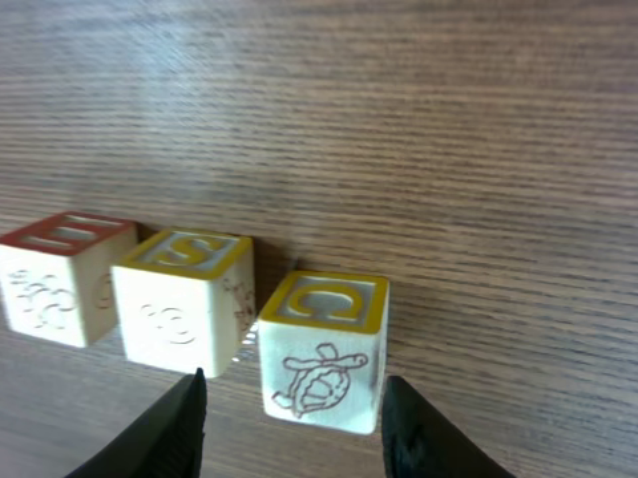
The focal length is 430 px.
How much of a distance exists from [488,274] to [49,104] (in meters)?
0.140

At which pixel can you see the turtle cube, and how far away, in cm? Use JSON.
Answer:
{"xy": [324, 351], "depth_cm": 10.2}

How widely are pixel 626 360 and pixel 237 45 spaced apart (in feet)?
0.428

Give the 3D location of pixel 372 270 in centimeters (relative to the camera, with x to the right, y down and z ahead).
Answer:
(1.5, 0.9, 12.4)

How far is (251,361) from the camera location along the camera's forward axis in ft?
0.485

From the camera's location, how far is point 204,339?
0.110 meters

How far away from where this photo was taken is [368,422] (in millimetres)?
108

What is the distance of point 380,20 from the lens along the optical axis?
101 mm

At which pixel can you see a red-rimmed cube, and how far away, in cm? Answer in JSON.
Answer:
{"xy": [60, 278], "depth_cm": 11.4}

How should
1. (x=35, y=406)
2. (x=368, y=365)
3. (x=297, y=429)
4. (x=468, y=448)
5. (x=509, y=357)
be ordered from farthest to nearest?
(x=35, y=406)
(x=297, y=429)
(x=509, y=357)
(x=368, y=365)
(x=468, y=448)

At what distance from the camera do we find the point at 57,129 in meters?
0.132

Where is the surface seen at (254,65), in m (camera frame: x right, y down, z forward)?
(-0.017, -0.045, 0.111)

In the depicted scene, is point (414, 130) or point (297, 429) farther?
point (297, 429)

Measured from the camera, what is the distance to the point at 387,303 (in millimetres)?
117

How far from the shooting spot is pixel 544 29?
0.094 meters

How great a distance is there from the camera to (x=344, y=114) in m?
0.110

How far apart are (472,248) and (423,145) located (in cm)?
3.0

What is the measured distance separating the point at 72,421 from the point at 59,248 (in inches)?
4.45

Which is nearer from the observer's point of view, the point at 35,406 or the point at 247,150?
the point at 247,150
